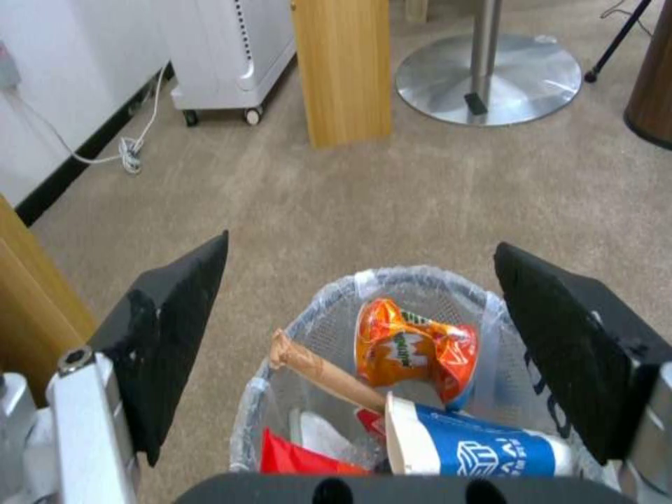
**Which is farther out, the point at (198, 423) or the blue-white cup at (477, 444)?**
point at (198, 423)

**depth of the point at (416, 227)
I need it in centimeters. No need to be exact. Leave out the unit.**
74

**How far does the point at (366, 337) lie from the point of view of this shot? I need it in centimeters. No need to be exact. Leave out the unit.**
28

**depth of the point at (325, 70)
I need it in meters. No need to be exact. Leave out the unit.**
0.89

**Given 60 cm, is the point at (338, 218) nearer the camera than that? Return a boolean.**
false

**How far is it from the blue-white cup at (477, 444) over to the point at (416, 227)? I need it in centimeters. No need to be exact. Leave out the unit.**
55

